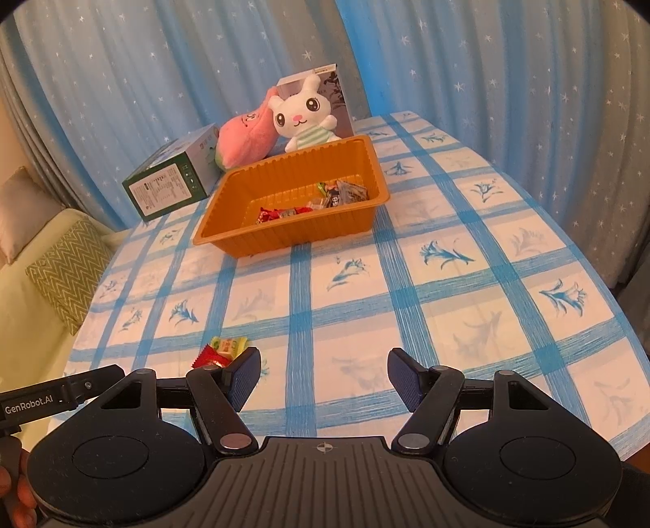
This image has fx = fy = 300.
What is the depth value of the surface at (566, 336)? Measure in cm.
Answer: 22.3 cm.
Estimate the distance from the camera to the surface at (532, 299). Measure in cm.
Answer: 26.5 cm.
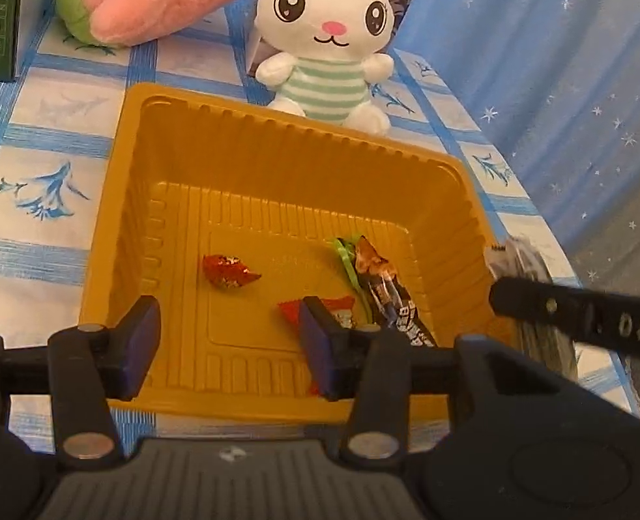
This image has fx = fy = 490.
What is the depth value of the surface at (486, 30)? Measure in cm.
Answer: 68.1 cm.
Estimate the distance from the camera to the surface at (439, 425). Measure in cm.
Answer: 30.7 cm.
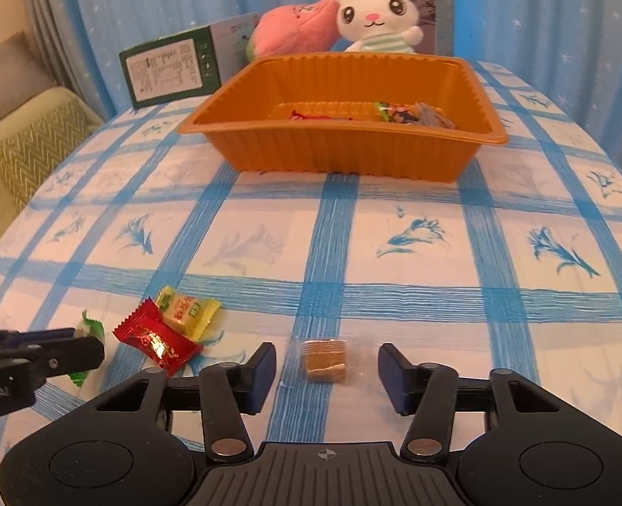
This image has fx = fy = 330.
What is the depth value of the surface at (322, 358)? Measure in cm.
Answer: 16.7 cm.
Estimate the distance from the camera to the surface at (599, 364). Measure in cm.
Answer: 13.9 cm.
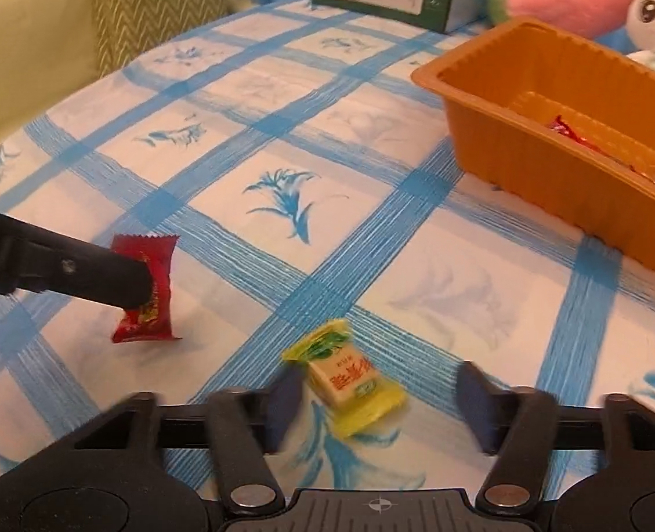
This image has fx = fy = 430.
What is the depth value of the surface at (283, 334)? Measure in cm.
Answer: 19.1 cm.
Estimate the distance from the camera to the surface at (321, 241). Measure in cm.
Answer: 22.9 cm.
